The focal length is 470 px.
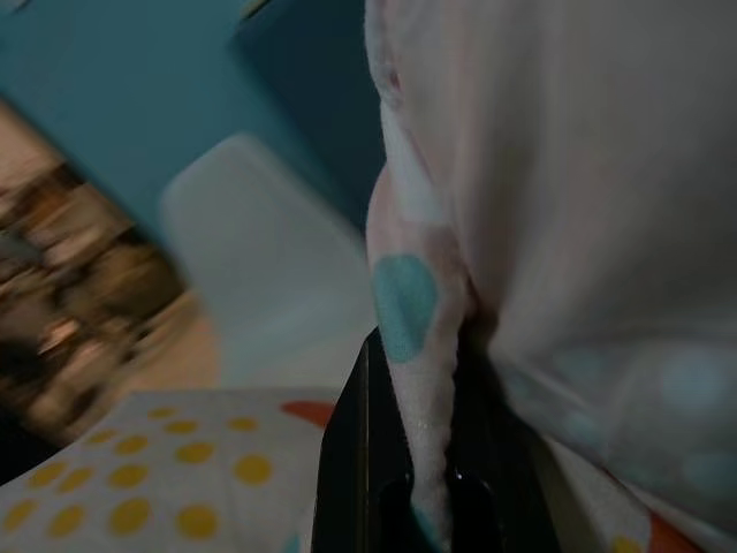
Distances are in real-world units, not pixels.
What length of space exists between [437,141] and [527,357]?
35 millimetres

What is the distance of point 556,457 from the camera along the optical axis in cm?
7.4

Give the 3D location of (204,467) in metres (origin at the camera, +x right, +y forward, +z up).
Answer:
(-0.052, 0.146, -0.061)

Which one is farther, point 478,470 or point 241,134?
point 241,134

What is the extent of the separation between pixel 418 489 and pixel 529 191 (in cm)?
4.2

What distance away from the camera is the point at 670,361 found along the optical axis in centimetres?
6.3

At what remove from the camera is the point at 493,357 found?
7.4cm

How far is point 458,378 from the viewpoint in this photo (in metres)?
0.07

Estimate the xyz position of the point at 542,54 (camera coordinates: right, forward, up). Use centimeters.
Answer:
(2.2, 6.1, 2.8)

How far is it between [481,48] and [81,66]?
0.98m

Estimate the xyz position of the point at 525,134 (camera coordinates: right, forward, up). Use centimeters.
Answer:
(2.0, 6.2, 1.8)

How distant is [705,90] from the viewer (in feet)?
0.21

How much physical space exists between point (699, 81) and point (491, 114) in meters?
0.03

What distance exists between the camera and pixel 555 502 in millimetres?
71

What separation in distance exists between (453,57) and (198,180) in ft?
2.86

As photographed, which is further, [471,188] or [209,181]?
[209,181]

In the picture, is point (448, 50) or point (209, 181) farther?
point (209, 181)

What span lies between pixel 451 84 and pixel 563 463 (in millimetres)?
60

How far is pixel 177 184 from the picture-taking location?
871 millimetres

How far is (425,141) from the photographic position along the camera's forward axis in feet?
0.23

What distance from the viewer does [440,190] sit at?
7.0cm
